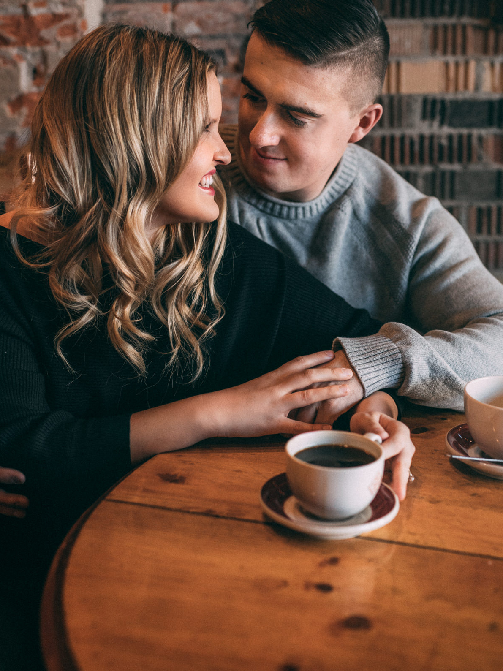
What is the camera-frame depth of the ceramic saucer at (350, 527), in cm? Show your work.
Opposite edges: (260, 500), (397, 513)
Real span across the line of sight: about 15.4 cm
Apparent span = sqrt((397 - 260)^2 + (513 - 500)^2) = 138 px
Focal length: about 640 px
Distance = focal length * real span / apparent span = 640 * 15.4 / 138 = 71.4 cm
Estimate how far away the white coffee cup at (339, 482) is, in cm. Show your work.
Opposite edges: (286, 473), (383, 473)
Real span across the line of sight: about 10.4 cm
Apparent span = 383 - 286 = 97 px
Distance = focal length * real span / apparent span = 640 * 10.4 / 97 = 68.6 cm
